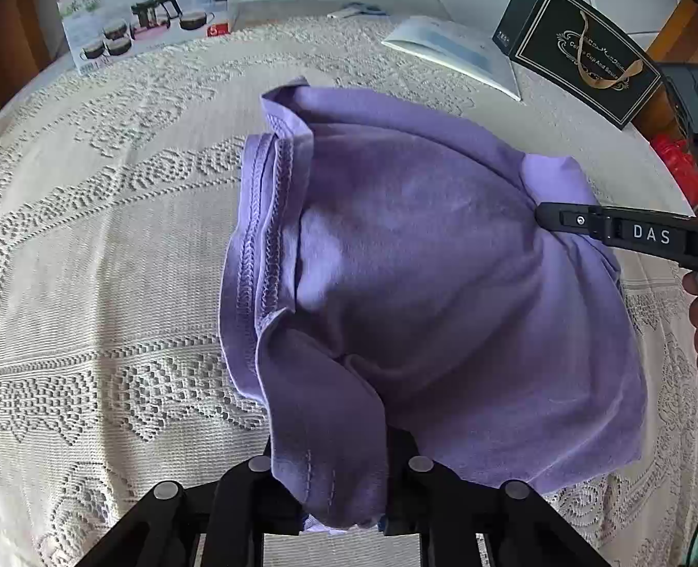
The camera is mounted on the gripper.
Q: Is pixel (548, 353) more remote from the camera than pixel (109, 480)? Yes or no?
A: yes
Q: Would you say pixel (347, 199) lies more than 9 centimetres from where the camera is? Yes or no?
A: yes
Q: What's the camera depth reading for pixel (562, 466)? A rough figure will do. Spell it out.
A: twelve centimetres
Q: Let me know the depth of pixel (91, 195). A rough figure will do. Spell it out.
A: sixteen centimetres
